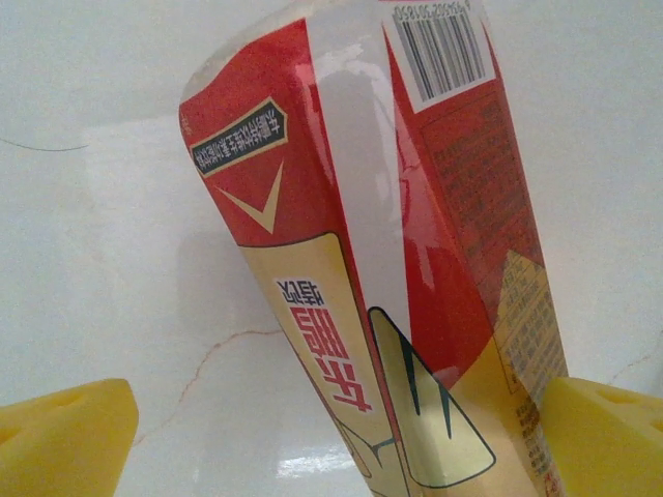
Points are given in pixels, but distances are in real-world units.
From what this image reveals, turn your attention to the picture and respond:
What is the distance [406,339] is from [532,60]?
0.395 feet

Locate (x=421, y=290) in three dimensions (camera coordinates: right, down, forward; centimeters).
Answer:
(1.6, 0.7, 7.2)

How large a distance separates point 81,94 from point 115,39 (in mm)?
21

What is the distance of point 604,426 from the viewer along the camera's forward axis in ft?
0.245

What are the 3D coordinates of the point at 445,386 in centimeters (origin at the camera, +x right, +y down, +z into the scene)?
(2.2, 2.6, 7.7)

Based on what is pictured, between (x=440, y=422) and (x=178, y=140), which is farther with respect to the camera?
(x=178, y=140)

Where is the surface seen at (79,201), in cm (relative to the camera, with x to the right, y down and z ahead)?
(-8.6, -1.6, 13.7)

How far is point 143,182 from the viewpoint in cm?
13.7

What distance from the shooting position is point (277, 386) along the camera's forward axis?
0.155m

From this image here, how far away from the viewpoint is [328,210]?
68 mm

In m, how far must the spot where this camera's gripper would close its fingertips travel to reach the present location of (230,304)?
0.068

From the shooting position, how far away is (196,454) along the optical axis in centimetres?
15.7

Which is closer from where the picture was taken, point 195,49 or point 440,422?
point 440,422

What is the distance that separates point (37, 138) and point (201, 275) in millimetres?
69

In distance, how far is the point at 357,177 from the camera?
66 mm

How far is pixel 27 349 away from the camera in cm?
14.4

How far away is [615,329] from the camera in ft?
0.536

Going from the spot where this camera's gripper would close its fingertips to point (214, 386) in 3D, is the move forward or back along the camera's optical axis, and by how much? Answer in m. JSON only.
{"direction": "forward", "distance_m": 0.059}

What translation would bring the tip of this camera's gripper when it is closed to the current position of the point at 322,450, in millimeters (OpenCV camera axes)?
(-5, 46, 68)

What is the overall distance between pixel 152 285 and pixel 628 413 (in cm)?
13.8

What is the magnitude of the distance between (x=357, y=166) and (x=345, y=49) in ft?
0.059

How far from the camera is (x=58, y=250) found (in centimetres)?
13.9

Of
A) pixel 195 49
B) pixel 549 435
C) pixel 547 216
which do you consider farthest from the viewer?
pixel 547 216

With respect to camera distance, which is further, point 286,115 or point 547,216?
point 547,216

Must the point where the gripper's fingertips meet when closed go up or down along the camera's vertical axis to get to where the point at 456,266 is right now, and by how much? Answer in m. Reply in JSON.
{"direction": "up", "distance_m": 0.032}

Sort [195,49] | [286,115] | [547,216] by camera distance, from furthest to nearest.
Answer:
[547,216], [195,49], [286,115]

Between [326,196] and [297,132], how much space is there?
0.011 metres
